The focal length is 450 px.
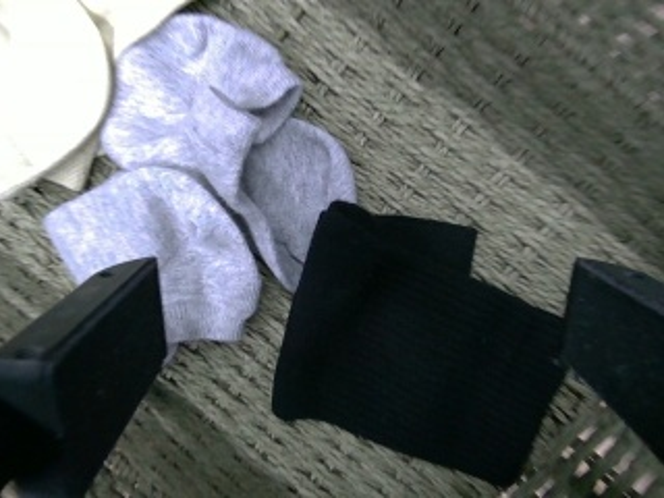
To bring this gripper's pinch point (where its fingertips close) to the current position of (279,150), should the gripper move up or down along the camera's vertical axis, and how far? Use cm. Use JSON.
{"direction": "up", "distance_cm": 4.4}

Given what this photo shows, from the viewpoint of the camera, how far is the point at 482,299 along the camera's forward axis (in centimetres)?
16.9

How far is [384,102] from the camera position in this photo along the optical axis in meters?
0.175

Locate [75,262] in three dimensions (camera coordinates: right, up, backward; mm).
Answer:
(-97, -5, -167)

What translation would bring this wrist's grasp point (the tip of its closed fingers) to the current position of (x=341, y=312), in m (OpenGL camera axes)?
(-0.003, -0.016, -0.045)

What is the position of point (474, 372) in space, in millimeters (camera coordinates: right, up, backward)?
(54, -47, -171)

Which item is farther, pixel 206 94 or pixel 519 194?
pixel 519 194

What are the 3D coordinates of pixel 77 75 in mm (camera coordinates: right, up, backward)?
(-96, 65, -167)

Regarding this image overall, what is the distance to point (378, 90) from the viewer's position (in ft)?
0.572

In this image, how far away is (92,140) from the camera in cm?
17.3

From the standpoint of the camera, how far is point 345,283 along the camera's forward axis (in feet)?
0.508

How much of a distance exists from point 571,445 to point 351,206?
12.3cm

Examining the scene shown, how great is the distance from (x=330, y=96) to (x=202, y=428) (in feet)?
0.491

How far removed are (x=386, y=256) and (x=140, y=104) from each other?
0.107m

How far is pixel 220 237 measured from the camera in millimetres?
161

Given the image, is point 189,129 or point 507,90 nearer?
point 189,129

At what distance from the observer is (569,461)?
167 mm

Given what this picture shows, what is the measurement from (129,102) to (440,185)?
0.122 meters

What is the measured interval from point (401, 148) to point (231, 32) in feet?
0.249

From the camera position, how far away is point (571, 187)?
6.77 inches

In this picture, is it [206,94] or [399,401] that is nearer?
[206,94]

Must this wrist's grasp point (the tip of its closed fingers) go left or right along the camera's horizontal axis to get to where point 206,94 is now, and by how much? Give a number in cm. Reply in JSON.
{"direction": "left", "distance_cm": 4.6}

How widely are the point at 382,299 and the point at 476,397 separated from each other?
0.177 ft

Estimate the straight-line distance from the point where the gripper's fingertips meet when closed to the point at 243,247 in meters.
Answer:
0.059

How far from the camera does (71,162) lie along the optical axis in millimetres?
176
